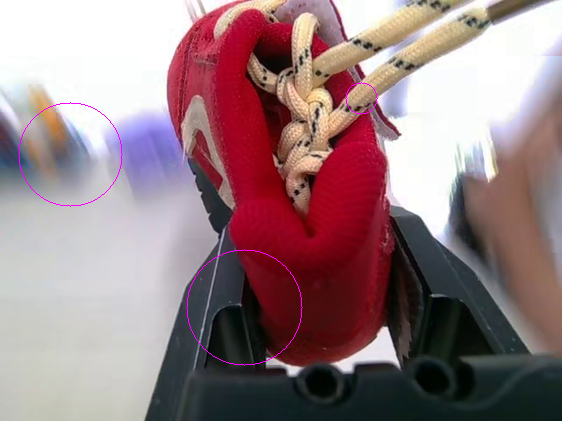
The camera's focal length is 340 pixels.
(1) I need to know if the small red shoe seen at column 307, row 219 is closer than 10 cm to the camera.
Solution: Yes.
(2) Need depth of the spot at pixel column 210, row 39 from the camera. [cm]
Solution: 8.1 cm.
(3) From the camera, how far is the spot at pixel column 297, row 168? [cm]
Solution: 6.4 cm.
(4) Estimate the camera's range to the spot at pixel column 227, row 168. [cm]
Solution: 6.5 cm.
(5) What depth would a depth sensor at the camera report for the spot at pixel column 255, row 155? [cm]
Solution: 6.3 cm.
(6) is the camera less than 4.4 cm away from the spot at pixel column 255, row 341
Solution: No.
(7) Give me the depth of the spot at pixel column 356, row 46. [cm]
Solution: 6.2 cm.
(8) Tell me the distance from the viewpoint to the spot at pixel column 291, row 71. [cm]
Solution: 6.7 cm.
